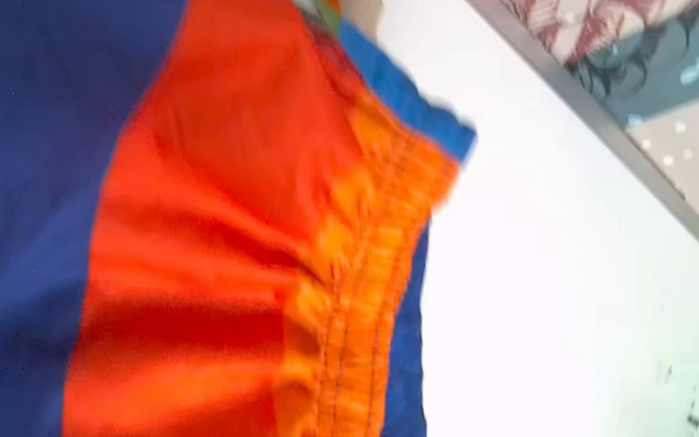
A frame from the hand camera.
[request] In this picture, how far from the camera is pixel (71, 379), in mm? Roughly is fine.
[reply] 174
[request] Order pixel (518, 37) and pixel (140, 150) by distance to the camera: which is closest?
[reply] pixel (140, 150)
[request] Pixel (300, 284) — depth, in mm? Roughly is fine.
[reply] 207
